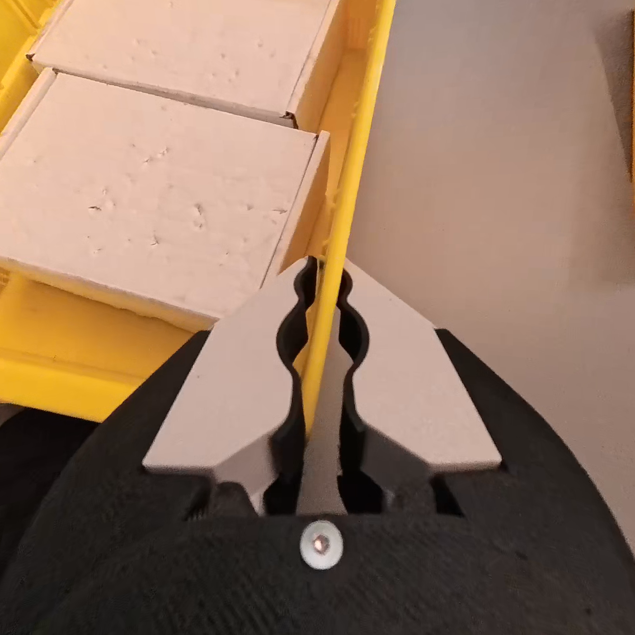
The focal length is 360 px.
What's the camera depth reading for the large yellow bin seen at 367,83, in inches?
5.2 inches.

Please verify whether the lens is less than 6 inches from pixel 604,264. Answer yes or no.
No.

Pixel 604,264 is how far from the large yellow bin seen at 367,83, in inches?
7.3 inches.

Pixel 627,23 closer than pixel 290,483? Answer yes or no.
No.

